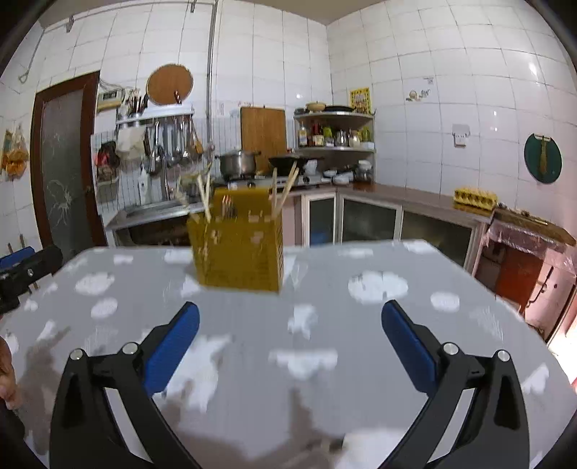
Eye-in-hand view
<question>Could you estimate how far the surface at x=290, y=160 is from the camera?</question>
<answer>150.8 centimeters.</answer>
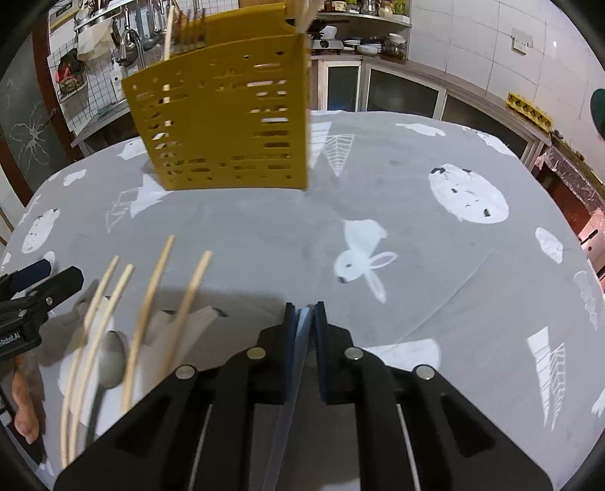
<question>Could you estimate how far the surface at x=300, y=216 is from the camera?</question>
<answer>17.5 centimeters.</answer>
